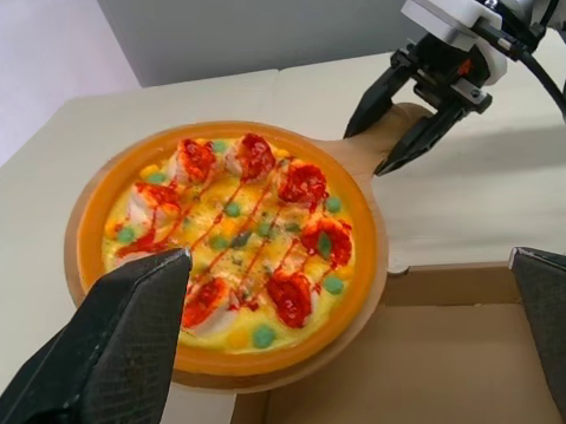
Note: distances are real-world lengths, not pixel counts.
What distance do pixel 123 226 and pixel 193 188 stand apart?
0.05m

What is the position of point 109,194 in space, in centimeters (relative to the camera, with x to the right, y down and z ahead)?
(-10.4, -1.1, 28.5)

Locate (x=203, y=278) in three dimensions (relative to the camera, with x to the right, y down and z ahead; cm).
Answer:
(-4.2, 3.6, 25.4)

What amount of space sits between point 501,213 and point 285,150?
0.20m

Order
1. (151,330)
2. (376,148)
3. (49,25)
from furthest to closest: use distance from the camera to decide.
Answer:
1. (49,25)
2. (376,148)
3. (151,330)

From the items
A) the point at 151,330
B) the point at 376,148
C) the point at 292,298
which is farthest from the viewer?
the point at 376,148

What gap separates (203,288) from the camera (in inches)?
9.81

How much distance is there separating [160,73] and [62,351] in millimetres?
909

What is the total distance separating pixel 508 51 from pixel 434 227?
6.53 inches

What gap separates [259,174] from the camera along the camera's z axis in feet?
0.97

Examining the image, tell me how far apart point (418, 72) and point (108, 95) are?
68.0 centimetres

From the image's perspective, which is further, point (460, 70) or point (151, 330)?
point (460, 70)

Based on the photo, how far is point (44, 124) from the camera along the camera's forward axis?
0.83 meters

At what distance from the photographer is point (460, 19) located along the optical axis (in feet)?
0.84

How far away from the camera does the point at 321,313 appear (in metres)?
0.24

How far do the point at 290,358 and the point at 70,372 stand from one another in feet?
0.57

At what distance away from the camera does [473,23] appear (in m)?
0.26

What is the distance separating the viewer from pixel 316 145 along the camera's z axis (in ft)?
1.02

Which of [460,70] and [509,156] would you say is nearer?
[460,70]

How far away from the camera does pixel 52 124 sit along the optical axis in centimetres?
82.2

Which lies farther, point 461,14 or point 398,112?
point 398,112

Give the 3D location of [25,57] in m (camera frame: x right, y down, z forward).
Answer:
(-0.433, -0.261, 0.807)

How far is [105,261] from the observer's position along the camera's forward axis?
0.26 meters
